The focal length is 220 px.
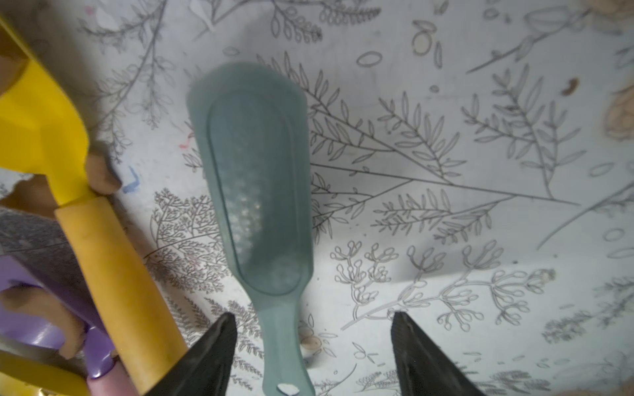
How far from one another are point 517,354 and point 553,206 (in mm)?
88

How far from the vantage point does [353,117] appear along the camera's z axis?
83 mm

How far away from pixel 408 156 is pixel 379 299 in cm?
7.3

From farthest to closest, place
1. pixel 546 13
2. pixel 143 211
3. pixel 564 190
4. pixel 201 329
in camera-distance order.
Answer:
1. pixel 201 329
2. pixel 143 211
3. pixel 564 190
4. pixel 546 13

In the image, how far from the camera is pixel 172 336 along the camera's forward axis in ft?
0.36

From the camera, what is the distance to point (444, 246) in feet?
0.33

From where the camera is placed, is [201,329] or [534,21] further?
[201,329]

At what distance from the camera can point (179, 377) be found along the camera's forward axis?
0.06m

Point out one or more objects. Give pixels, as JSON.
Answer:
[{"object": "brush", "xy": [253, 178]}]

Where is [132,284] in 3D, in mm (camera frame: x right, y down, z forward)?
(-84, 37, 102)

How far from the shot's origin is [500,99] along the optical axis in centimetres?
7.6

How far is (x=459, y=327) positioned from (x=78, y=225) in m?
0.19

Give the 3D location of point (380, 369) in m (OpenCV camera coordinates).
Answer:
(0.042, 0.103, 0.142)

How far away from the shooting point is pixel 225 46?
0.254 feet

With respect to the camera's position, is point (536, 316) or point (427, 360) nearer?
point (427, 360)

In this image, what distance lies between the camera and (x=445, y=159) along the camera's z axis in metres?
0.09

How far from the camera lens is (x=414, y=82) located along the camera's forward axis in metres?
0.08

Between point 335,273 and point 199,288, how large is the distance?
0.08 m
